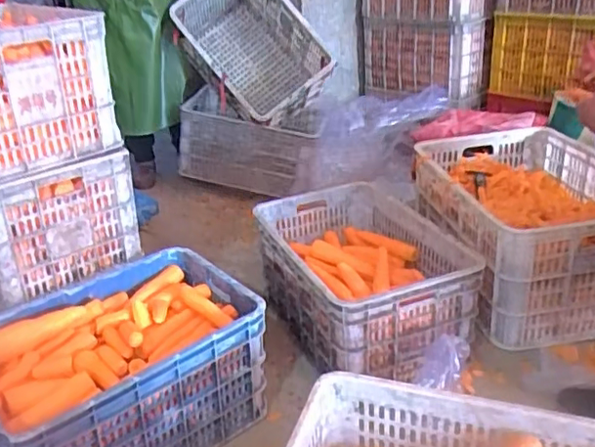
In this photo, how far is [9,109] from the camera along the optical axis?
1.08 m

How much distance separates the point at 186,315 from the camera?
1223 mm

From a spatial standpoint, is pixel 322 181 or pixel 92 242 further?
pixel 322 181

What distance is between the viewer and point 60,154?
1.17 meters

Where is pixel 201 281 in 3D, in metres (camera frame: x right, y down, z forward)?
(-0.216, 0.130, 1.301)

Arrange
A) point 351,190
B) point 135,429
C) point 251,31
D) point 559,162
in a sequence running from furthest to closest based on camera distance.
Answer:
point 251,31 > point 559,162 > point 351,190 > point 135,429

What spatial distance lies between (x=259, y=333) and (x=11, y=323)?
0.49m

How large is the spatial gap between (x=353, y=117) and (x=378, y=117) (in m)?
0.10

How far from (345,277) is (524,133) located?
2.766 feet

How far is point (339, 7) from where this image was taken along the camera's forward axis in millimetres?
2552

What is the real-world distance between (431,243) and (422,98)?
1.12 m

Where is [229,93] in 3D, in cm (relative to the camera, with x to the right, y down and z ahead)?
(-24.7, -46.8, 208.4)

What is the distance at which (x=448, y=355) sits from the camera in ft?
3.84

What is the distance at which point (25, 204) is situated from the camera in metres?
1.12

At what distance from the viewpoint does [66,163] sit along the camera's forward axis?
1181 mm

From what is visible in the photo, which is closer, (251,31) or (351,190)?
(351,190)

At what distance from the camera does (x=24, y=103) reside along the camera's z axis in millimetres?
1095

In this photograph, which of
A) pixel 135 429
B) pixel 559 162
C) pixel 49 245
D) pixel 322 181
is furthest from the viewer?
pixel 322 181

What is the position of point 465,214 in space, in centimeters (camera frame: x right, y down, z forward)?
(42.3, -2.2, 151.9)

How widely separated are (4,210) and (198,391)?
1.698 ft

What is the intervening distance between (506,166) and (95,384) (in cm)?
138.9

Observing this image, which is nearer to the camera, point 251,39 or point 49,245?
point 49,245

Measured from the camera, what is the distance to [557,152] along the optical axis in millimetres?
1850
